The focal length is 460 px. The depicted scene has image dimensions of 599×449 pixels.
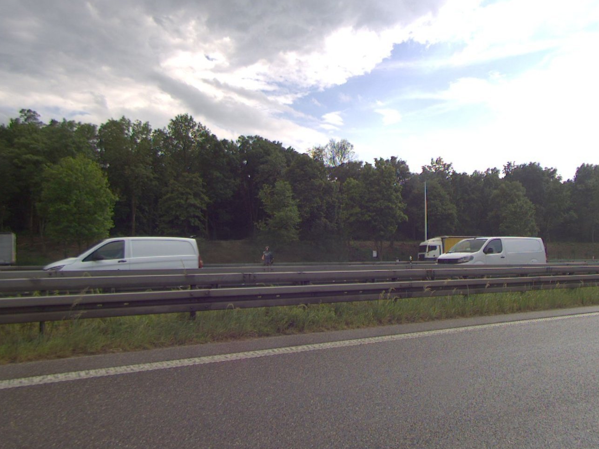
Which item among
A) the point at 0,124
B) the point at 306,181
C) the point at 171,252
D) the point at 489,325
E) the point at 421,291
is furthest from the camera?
the point at 0,124

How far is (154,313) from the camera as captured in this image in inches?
293

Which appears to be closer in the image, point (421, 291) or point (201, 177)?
point (421, 291)

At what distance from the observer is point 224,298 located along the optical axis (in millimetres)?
7112

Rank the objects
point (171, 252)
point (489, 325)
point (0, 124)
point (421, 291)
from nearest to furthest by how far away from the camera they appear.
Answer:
1. point (489, 325)
2. point (421, 291)
3. point (171, 252)
4. point (0, 124)

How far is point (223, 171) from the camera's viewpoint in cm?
6917

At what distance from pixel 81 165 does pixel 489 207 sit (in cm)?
6450

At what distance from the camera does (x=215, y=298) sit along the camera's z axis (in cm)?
715

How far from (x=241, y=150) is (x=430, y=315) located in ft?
215

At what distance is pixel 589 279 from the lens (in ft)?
38.2

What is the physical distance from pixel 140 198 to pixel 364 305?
2901 inches

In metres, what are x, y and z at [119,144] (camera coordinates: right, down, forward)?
(-24.10, -10.37, 63.73)

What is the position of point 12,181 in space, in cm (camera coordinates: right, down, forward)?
(-3807, -550, 6392)

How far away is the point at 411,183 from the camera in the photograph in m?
75.3

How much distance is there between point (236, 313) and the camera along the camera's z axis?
7.12 meters

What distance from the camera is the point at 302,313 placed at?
7.58 m

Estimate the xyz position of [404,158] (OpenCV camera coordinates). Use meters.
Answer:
(17.92, -10.86, 77.52)

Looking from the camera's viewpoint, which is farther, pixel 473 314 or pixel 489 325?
pixel 473 314

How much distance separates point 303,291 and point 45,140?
2268 inches

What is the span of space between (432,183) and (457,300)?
67471 millimetres

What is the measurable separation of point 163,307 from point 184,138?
71.3 meters

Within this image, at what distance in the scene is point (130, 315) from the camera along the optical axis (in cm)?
722

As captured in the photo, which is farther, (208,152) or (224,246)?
(208,152)
